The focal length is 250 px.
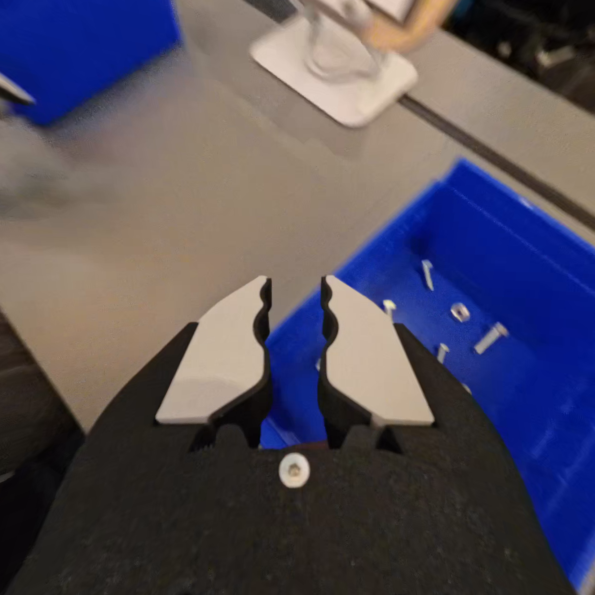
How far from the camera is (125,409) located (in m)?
0.064

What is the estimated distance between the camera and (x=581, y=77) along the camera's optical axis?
135.4cm

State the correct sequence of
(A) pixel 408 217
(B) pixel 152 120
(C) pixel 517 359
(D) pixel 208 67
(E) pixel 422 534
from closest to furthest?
1. (E) pixel 422 534
2. (A) pixel 408 217
3. (C) pixel 517 359
4. (B) pixel 152 120
5. (D) pixel 208 67

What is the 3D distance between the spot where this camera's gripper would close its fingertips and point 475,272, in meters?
0.244

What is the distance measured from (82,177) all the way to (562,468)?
58.0 centimetres

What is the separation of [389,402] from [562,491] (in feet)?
0.699

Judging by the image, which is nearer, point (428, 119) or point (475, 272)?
point (475, 272)

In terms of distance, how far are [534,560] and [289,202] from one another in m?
0.336

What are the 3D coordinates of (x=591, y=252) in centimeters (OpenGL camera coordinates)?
(23.0, 3.5, -19.5)

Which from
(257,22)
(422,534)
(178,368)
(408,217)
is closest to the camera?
(422,534)

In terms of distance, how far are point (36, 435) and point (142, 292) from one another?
0.186 metres

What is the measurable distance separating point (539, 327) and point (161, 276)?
428 mm

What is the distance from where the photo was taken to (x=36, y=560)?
0.041 m

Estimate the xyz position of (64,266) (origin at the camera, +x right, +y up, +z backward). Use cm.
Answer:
(-28.1, 3.8, -30.2)

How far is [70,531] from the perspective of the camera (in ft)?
0.145

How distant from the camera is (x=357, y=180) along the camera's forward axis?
1.107 ft

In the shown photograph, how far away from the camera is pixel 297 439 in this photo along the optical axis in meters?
0.248

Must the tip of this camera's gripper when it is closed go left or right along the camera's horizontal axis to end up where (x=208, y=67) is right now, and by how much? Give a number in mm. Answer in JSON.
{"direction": "left", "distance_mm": 141}

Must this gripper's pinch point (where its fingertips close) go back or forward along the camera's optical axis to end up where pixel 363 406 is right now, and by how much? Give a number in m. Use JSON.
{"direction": "back", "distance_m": 0.078}

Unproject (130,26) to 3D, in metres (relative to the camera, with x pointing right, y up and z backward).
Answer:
(-0.236, 0.383, -0.353)

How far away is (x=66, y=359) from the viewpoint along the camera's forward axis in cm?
27.1

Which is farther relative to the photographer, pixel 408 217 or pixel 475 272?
pixel 475 272

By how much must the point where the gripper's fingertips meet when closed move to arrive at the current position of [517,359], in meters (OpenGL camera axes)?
(0.239, -0.077, -0.126)

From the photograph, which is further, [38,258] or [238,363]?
[38,258]

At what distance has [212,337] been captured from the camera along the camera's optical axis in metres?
0.086

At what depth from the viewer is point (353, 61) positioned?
1.267 ft

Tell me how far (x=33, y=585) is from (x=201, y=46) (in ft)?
1.963
